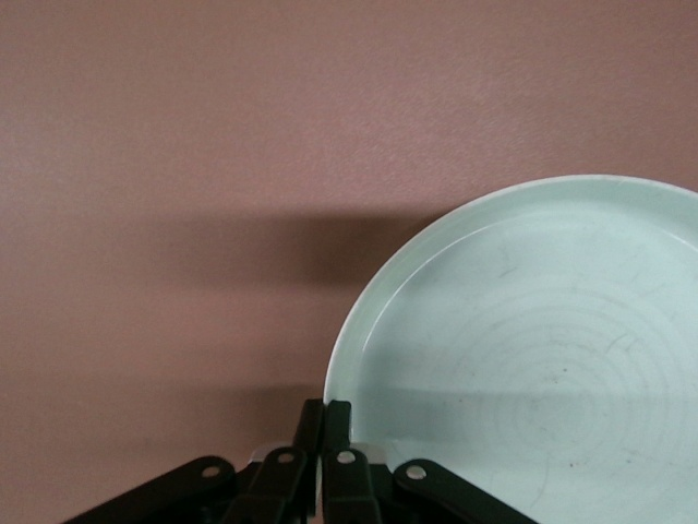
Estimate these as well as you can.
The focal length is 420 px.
(1) Find the depth of the spot at (36,40).
[A] 87 mm [B] 46 mm [C] 25 mm [D] 163 mm
Solution: D
(2) Find the depth of the spot at (460,86).
[A] 295 mm [B] 78 mm [C] 152 mm
Solution: C
(3) Find the depth of the spot at (201,318).
[A] 314 mm [B] 175 mm
Solution: B
(4) Find the depth of the spot at (47,147).
[A] 170 mm [B] 82 mm
Solution: A
(5) Find the depth of the spot at (79,245).
[A] 70 mm [B] 175 mm [C] 276 mm [D] 111 mm
Solution: B
(6) Find the depth of the spot at (654,138).
[A] 1048 mm [B] 149 mm [C] 285 mm [D] 546 mm
Solution: B
(7) Estimate how far the spot at (460,86) lies from the spot at (36,40) in the physical scene.
[A] 164 mm [B] 104 mm
Solution: A
